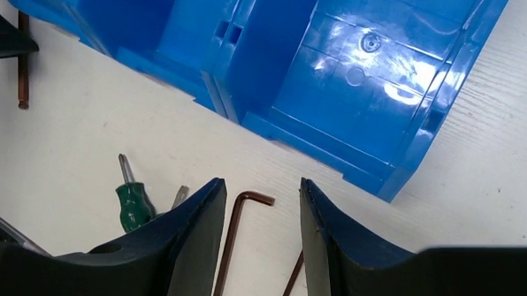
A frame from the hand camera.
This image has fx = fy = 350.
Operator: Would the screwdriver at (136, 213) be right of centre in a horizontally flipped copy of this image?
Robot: yes
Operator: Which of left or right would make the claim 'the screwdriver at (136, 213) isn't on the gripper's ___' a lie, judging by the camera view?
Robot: left
